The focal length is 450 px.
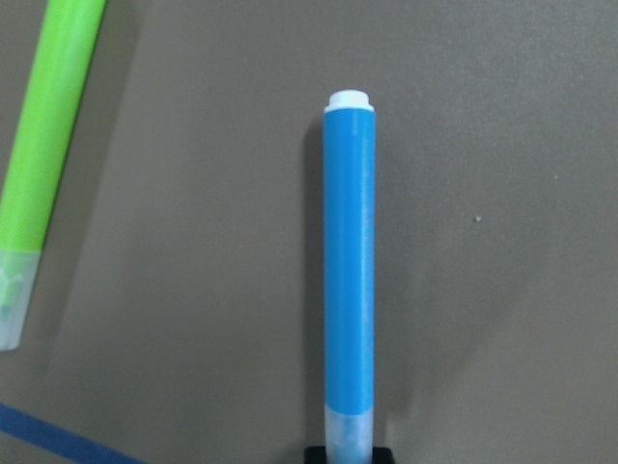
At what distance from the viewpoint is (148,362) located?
158mm

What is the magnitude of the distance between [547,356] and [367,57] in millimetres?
120

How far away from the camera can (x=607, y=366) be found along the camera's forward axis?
15.4 centimetres

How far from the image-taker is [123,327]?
0.518 ft

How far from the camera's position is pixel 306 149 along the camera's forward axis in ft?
0.50

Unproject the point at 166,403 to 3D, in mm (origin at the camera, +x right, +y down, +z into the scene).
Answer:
(-51, 62, 159)

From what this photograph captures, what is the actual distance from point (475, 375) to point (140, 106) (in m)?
0.15

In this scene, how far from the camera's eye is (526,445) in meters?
0.16

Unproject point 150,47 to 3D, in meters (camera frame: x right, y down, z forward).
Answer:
(-0.054, -0.062, 0.151)

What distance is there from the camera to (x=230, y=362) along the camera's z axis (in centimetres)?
15.8

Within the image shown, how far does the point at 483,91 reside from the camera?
0.15 m

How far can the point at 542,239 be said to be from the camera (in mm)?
152

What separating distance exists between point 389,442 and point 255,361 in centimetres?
5.6

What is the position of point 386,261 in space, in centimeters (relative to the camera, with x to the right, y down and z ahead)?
(2.7, 1.1, 15.4)

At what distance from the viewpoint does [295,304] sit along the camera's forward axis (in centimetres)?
15.6

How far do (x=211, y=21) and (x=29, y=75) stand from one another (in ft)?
0.22

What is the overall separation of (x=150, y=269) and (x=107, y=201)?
2.8cm

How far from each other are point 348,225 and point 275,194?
0.095ft
